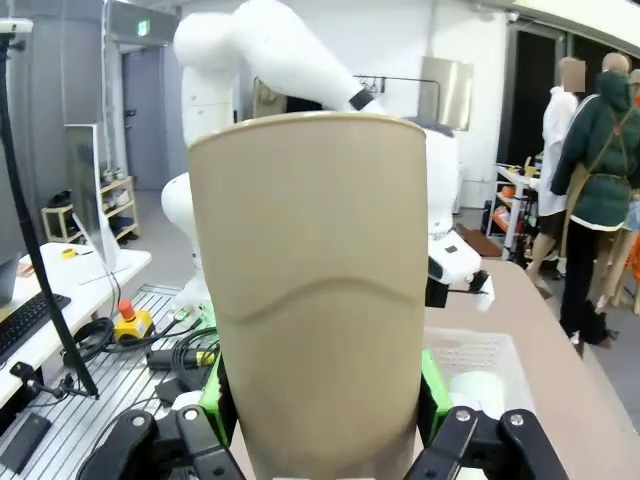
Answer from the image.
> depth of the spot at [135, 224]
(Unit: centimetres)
308 centimetres.
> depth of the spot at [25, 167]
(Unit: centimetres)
194 centimetres.
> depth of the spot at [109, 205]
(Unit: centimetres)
276 centimetres.
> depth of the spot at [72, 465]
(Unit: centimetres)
46 centimetres.
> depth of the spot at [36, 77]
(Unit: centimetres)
185 centimetres.
